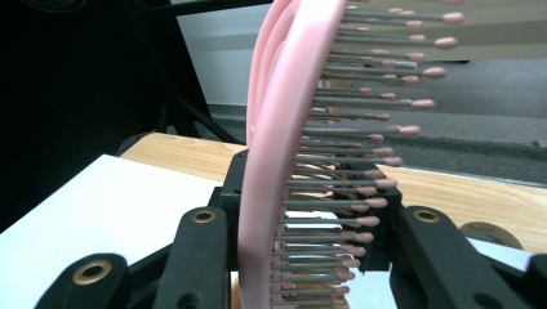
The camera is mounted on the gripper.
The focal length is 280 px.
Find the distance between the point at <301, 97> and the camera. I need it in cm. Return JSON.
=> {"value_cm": 5.4}
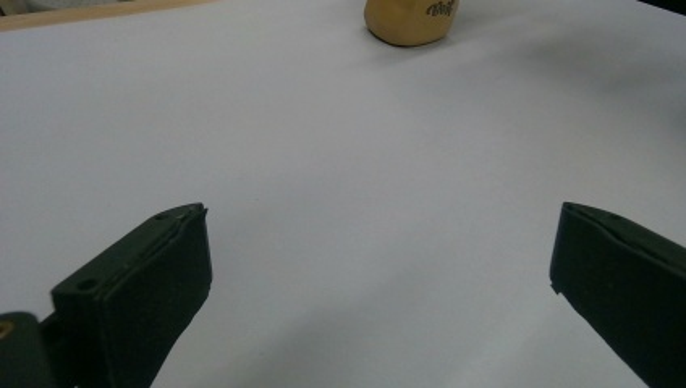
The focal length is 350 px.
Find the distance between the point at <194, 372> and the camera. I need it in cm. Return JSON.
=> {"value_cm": 12.3}
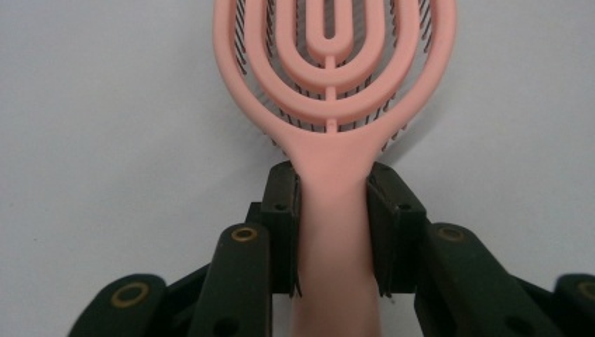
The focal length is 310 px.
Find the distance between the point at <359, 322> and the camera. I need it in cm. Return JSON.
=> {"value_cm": 7.2}
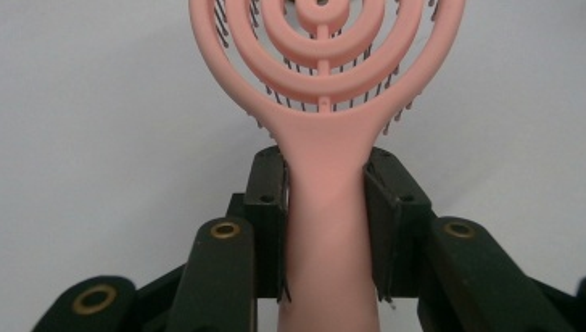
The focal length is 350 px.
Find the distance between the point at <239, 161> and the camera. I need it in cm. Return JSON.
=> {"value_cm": 19.3}
